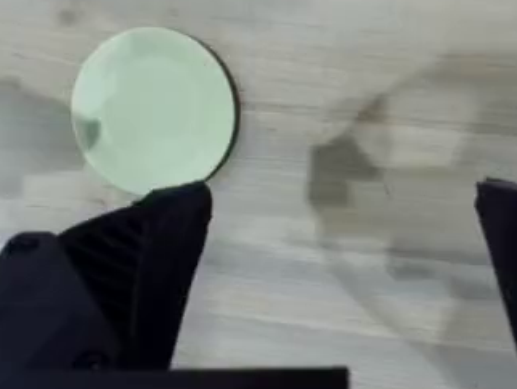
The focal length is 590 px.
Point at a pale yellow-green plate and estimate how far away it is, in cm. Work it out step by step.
Position in the image: (156, 106)
Edges: (74, 127), (234, 88)
Span in the image = sqrt((234 - 74)^2 + (127 - 88)^2) = 165 px
Actual span ≈ 11.8 cm
Distance from the camera = focal length * actual span / span in the image = 590 * 11.8 / 165 = 42.2 cm
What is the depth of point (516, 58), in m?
0.378
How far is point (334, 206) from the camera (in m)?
0.398
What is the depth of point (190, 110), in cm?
40.2
